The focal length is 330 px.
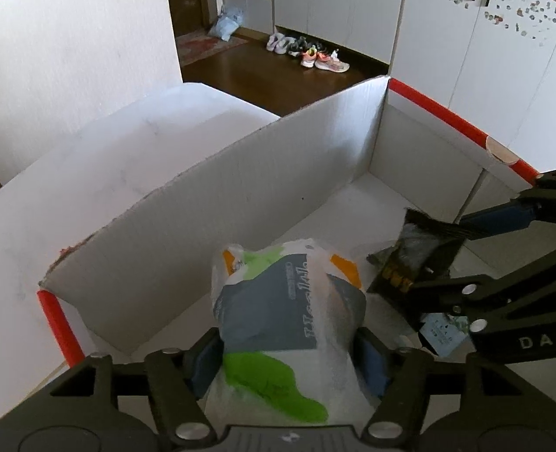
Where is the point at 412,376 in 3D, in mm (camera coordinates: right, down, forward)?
(36, 40, 77)

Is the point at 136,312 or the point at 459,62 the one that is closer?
the point at 136,312

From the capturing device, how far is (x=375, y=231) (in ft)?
0.905

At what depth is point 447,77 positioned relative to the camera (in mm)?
1500

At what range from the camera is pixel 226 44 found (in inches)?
91.46

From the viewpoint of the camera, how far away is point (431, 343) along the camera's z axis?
0.184 meters

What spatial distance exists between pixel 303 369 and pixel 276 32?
257.9 centimetres

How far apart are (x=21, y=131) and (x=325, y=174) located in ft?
3.164

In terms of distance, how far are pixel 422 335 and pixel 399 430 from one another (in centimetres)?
15.3

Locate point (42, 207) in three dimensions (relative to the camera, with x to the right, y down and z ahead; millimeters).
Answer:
(-273, -30, 316)

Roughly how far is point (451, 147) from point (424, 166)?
0.035m

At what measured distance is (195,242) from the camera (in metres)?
0.205

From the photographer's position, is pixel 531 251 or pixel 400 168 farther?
pixel 400 168

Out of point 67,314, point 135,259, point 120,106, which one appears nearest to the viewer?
point 67,314

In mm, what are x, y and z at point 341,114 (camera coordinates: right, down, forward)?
(47, -85, 237)

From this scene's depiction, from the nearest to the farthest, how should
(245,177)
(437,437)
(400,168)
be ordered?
(437,437) → (245,177) → (400,168)

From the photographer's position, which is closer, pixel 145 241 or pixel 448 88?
pixel 145 241

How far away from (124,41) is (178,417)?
1156 millimetres

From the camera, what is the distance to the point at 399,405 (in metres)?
0.064

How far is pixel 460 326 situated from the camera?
18.3 cm

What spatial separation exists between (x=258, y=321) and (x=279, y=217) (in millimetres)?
144

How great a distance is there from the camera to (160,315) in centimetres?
21.5

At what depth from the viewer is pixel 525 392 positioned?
0.059m
